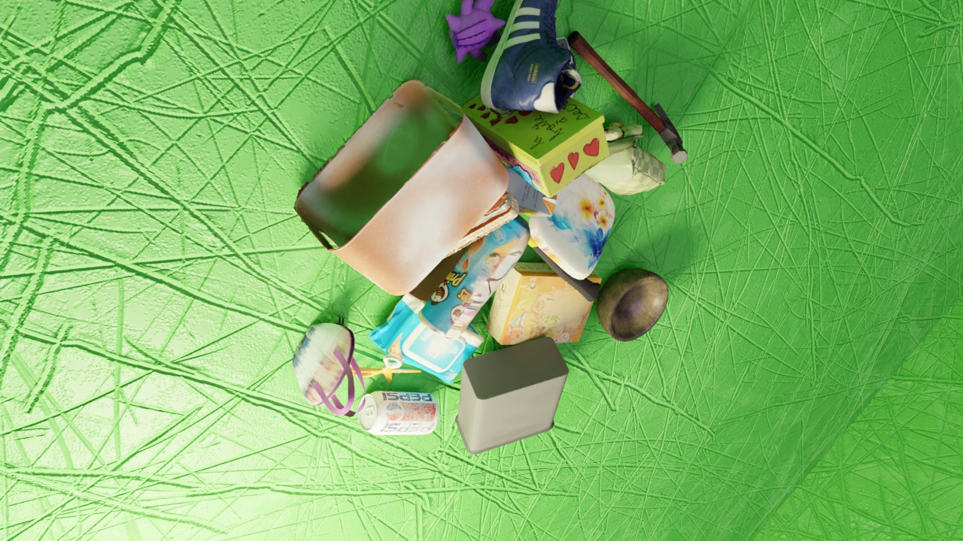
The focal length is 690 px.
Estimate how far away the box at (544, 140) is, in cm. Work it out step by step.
Edge pixels: (470, 119), (605, 119)
Real size across the view: about 20.0 cm
Size in pixels = 605 - 470 = 135 px
Distance from the camera = focal length * real size / size in pixels = 690 * 20.0 / 135 = 102.2 cm
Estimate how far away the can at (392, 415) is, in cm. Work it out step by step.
Edge pixels: (356, 412), (439, 412)
Real size across the view: about 15.2 cm
Size in pixels = 439 - 356 = 83 px
Distance from the camera = focal length * real size / size in pixels = 690 * 15.2 / 83 = 126.4 cm
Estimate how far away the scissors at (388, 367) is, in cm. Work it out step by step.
Edge pixels: (360, 368), (421, 371)
Real size across the view: about 10.6 cm
Size in pixels = sqrt((421 - 360)^2 + (371 - 368)^2) = 61 px
Distance from the camera = focal length * real size / size in pixels = 690 * 10.6 / 61 = 119.9 cm
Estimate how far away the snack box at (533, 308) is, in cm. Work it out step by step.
Edge pixels: (491, 303), (593, 303)
Real size across the view: about 19.4 cm
Size in pixels = 593 - 491 = 102 px
Distance from the camera = focal length * real size / size in pixels = 690 * 19.4 / 102 = 131.2 cm
